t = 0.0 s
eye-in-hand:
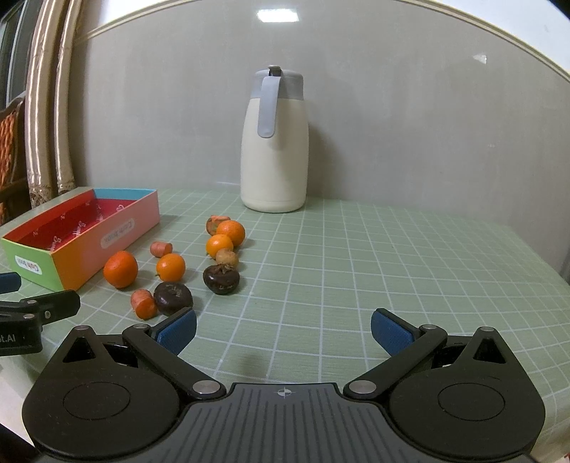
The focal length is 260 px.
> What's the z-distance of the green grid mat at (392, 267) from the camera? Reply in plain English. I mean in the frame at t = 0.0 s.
It's roughly 32.8 centimeters from the lens.
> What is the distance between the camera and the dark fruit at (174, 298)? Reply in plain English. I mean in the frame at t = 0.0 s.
Looks like 21.8 centimeters.
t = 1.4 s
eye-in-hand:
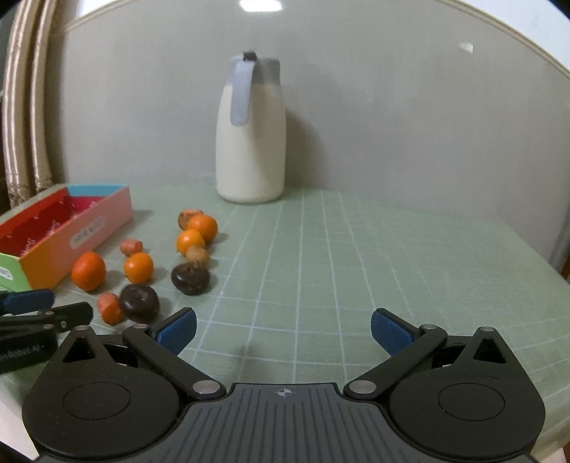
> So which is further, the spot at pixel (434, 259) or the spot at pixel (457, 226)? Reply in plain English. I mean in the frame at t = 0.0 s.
The spot at pixel (457, 226) is more distant.
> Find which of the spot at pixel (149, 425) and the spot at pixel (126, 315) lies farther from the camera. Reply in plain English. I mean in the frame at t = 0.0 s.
Probably the spot at pixel (126, 315).
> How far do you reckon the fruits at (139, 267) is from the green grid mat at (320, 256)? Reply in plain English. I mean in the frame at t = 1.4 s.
About 20.7 centimeters.
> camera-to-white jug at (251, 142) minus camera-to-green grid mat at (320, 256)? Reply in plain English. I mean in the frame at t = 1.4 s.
My estimate is 8.5 centimeters.
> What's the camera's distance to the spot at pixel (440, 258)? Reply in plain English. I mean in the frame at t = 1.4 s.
Around 32.7 centimeters.
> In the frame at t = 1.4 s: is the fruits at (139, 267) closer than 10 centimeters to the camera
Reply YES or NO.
NO
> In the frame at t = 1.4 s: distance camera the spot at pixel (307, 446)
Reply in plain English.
It's roughly 3.9 centimeters from the lens.
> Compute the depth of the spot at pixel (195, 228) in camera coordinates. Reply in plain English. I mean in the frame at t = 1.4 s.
The camera is 31.3 centimeters from the spot at pixel (195, 228).
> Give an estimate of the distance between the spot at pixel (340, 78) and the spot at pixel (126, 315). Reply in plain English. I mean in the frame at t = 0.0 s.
Looks like 58.5 centimeters.
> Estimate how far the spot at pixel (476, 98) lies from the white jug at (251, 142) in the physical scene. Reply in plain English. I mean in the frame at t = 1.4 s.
Close to 55.1 centimeters.
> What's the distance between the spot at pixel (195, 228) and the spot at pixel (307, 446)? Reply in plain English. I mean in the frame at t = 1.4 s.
Approximately 30.2 centimeters.
